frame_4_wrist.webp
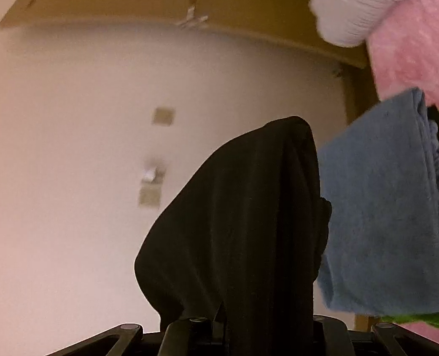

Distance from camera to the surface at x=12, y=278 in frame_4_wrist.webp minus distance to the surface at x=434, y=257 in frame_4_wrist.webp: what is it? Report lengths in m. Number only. 0.849
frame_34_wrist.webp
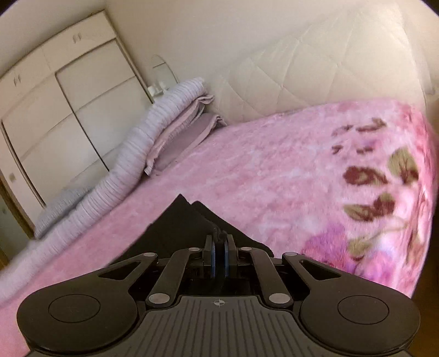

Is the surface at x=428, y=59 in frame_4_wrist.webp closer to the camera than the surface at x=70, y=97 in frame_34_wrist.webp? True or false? true
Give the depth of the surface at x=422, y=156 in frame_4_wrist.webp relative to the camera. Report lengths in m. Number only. 0.262
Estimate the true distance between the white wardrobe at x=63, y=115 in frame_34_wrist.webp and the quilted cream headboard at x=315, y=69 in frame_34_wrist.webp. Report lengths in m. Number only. 2.305
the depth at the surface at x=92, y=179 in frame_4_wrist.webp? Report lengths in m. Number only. 1.270
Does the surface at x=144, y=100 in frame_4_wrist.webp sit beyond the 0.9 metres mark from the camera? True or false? true
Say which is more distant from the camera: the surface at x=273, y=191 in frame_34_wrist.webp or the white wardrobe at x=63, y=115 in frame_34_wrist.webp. white wardrobe at x=63, y=115 in frame_34_wrist.webp
